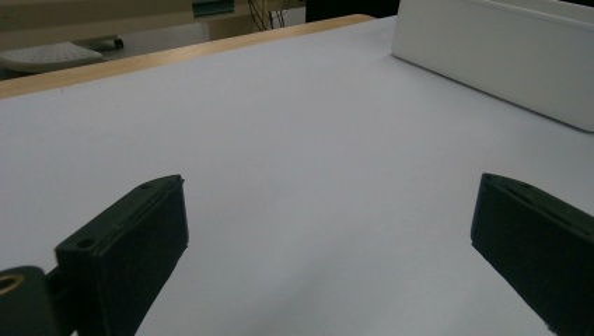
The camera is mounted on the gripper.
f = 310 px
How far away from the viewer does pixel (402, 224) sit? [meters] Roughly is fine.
Roughly 0.21 meters.

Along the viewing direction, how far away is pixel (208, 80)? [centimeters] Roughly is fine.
34 centimeters, roughly.

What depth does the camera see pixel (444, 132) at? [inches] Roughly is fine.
I'd say 12 inches.

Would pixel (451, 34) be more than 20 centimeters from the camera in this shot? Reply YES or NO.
YES

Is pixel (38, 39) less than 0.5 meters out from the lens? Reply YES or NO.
NO

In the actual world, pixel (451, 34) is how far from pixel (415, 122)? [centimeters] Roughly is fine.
14 centimeters

